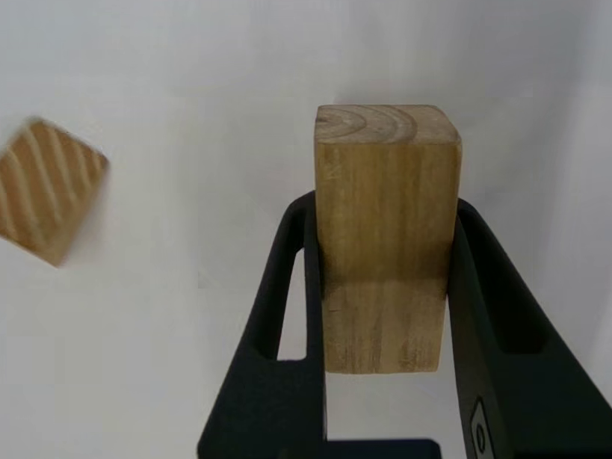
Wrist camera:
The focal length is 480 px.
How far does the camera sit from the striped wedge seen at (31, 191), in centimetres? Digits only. 14.9
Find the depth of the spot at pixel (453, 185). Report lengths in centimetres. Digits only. 9.8
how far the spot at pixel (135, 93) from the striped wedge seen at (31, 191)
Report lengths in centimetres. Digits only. 4.2
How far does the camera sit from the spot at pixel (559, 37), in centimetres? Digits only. 12.1
